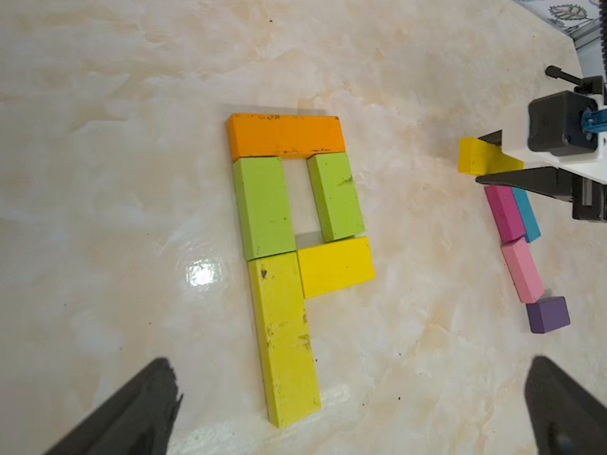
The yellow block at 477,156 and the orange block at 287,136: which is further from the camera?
The yellow block.

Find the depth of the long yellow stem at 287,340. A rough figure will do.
0.21 meters.

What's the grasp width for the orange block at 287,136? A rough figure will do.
0.03 meters.

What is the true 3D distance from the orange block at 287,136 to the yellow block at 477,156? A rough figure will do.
0.16 meters.

